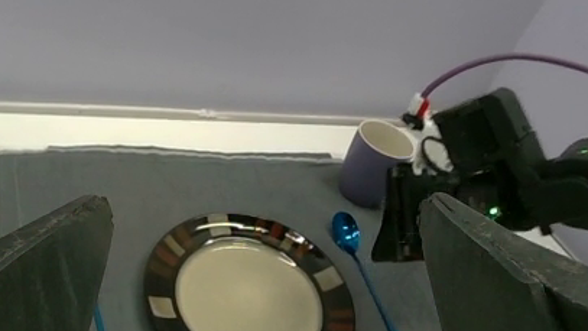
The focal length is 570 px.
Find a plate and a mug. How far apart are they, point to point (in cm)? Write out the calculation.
Plate: at (249, 302), depth ~ 58.5 cm
Mug: at (380, 143), depth ~ 78.9 cm
Difference across the image ~ 23.6 cm
Depth difference = 78.9 - 58.5 = 20.4 cm
Straight-line distance = sqrt(difference across the image**2 + depth difference**2) = sqrt(23.6**2 + 20.4**2) = 31.2 cm
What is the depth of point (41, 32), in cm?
69.5
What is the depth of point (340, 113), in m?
0.983
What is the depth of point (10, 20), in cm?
67.2
